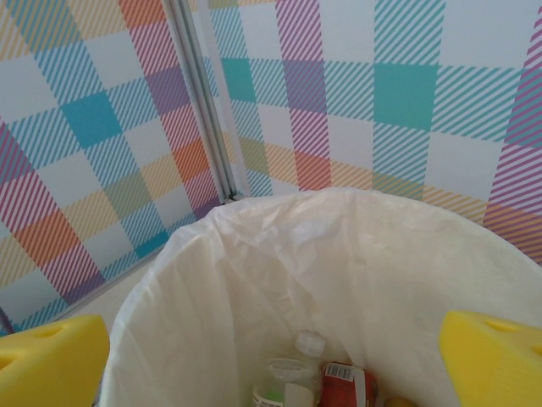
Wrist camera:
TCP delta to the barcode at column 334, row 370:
Right by 78 mm, then down by 281 mm, then forward by 200 mm
